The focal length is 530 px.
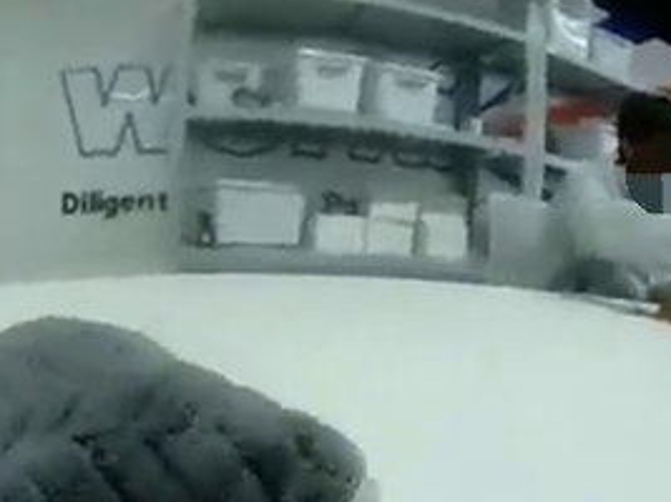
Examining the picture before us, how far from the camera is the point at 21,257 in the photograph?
2.310 metres

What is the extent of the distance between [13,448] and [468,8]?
3.292 metres

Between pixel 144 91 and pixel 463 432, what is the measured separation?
8.351ft

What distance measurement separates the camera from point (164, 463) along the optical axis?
4.49 inches

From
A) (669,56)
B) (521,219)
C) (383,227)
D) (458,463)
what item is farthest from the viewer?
(669,56)

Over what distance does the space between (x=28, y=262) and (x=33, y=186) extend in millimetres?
378

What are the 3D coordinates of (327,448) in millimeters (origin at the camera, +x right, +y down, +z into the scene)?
(-2, 48, 125)

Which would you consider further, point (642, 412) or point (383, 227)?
point (383, 227)

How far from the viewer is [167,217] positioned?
2539mm

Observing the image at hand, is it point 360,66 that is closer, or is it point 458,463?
point 458,463

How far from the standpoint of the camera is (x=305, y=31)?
2.563m

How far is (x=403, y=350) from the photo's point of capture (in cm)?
50.1

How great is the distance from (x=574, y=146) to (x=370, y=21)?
1289mm

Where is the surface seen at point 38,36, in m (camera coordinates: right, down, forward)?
(-1.396, -1.190, 2.229)

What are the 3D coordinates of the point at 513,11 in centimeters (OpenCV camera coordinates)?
(95.8, -136.9, 259.6)

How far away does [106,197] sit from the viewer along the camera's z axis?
244.4cm

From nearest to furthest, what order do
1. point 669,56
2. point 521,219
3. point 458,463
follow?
point 458,463, point 521,219, point 669,56

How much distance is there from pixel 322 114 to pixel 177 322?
5.252 ft

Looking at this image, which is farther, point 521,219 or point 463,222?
point 463,222

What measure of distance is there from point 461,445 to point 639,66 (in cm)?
415.6

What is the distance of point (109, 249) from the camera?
247.0 cm

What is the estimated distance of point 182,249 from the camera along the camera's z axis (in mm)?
1998

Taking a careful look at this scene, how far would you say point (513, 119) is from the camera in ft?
9.578
